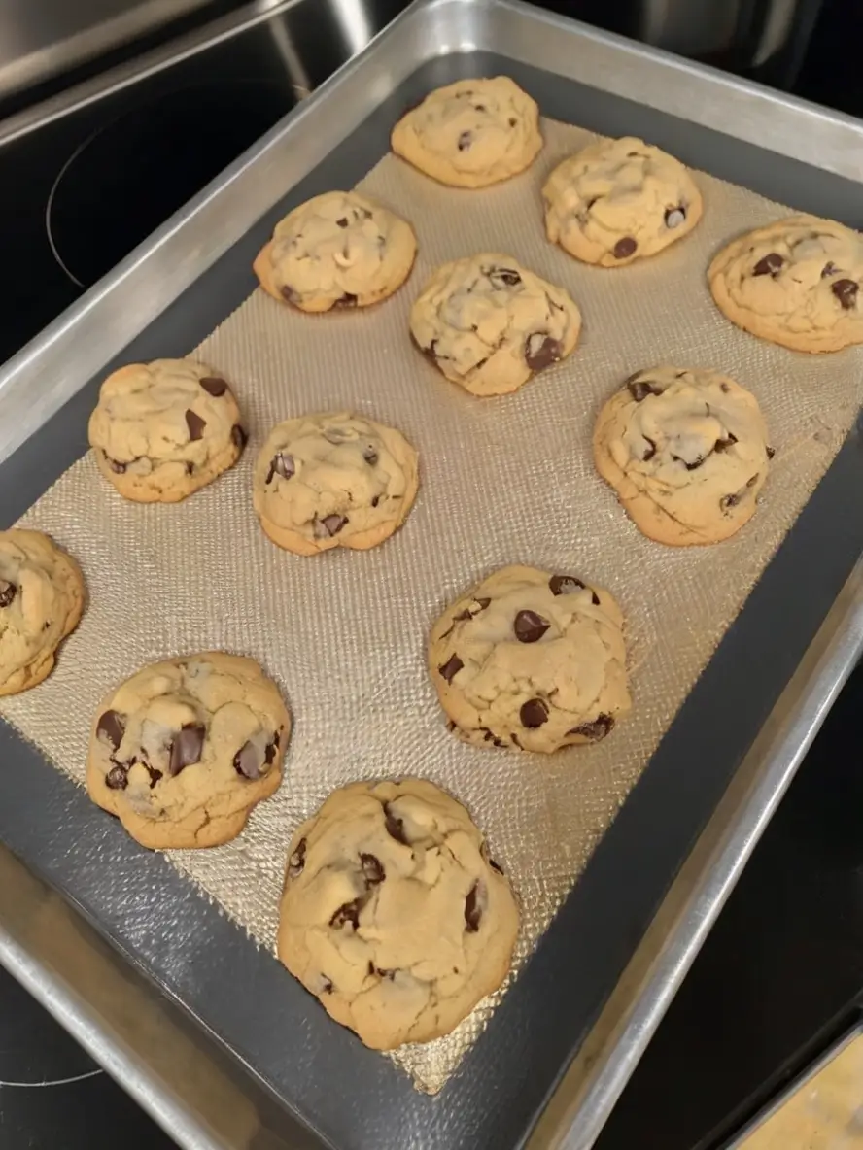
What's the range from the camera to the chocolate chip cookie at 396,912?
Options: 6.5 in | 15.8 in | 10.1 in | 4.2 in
15.8 in

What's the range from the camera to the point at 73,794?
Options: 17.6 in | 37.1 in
17.6 in

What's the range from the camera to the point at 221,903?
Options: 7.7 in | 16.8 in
16.8 in

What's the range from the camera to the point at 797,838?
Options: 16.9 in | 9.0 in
16.9 in

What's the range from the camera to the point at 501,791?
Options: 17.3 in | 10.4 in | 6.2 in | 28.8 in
17.3 in

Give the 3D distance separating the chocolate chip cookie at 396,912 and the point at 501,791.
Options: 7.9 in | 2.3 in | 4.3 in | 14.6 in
2.3 in

